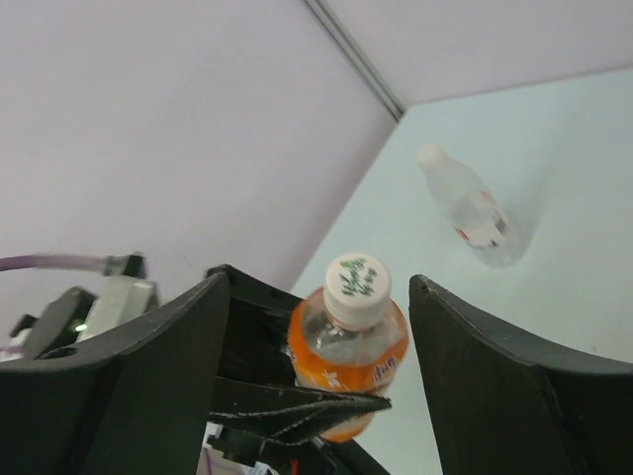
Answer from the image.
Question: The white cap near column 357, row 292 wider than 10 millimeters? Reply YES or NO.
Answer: YES.

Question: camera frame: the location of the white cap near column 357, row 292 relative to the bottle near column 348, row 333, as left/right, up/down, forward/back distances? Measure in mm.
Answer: 3 to the right, 23 up, 17 back

